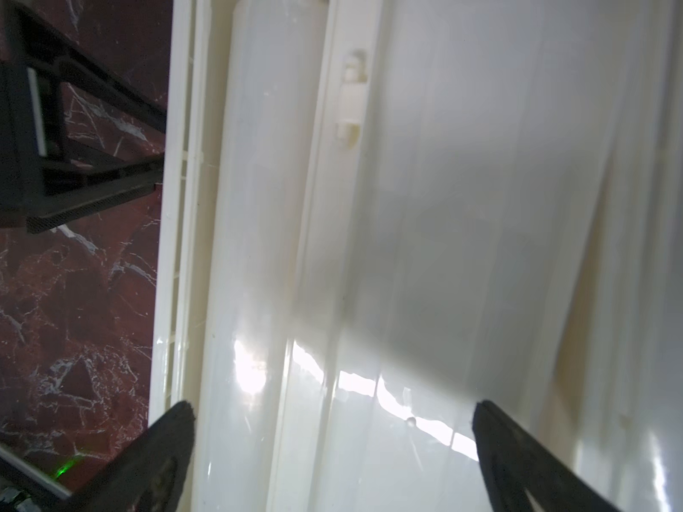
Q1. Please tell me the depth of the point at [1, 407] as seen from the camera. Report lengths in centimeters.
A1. 29.4 cm

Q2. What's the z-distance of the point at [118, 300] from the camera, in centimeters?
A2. 24.4 cm

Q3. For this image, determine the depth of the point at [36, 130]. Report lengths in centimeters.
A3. 9.5 cm

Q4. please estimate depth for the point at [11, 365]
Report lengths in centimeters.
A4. 28.3 cm

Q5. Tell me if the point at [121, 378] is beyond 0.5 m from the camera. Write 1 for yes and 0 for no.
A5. 0

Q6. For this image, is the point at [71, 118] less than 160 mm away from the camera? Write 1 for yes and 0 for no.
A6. 0

